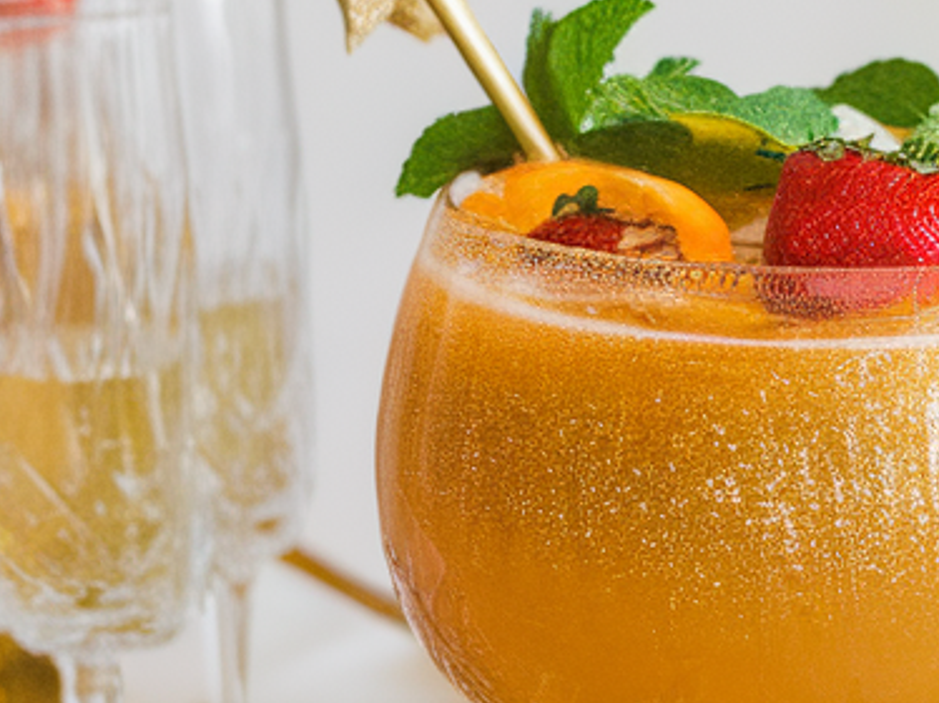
What distance separates the champagne flute at pixel 244,367 from the camera? [cm]
Roughly 118.2 centimetres
What distance separates the clear drinking glass at pixel 882,606 from the camera? [cm]
Roughly 86.9 centimetres
What distance separates point 937,543 from the camera? [cm]
Roughly 86.8 centimetres
What distance separates the mint leaf sprig at pixel 626,111 from the camera? [cm]
Roughly 95.4 centimetres
What distance separates point 136,573 from the camera? [cm]
Roughly 107.3 centimetres
What distance separates point 608,525 from the camera? [cm]
Roughly 88.1 centimetres
Give an estimate of the distance between the mint leaf sprig at pixel 626,111 and the champagne flute at pixel 244,367. [cm]
Roughly 26.2 centimetres
